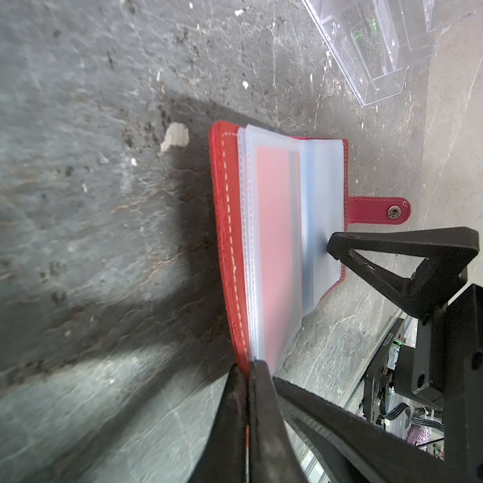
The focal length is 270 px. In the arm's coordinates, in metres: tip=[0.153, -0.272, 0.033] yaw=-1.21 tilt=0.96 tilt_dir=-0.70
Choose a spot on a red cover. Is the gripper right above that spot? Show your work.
Red cover: pixel (364, 208)
Going straight down, the gripper lands at: (201, 362)
Offset right in the image: about 0.139 m
Offset up in the image: about 0.059 m
Image right, in the arm's axes = (cos(yaw), sin(yaw)) = (cos(-1.21), sin(-1.21)) = (0.353, -0.936)
Image up, in the arm's axes = (-sin(yaw), cos(yaw)) = (0.936, 0.353)
Move = offset right * image right + offset up * image up = 0.139 * (0.353, -0.936) + 0.059 * (0.936, 0.353) = (0.104, -0.109) m
New position = tip + move = (0.153, -0.272) + (0.104, -0.109) = (0.257, -0.381) m
Distance to move = sqrt(0.104^2 + (-0.109)^2) = 0.151 m
Lined up (within 0.02 m)? 0.151 >= 0.02, so no
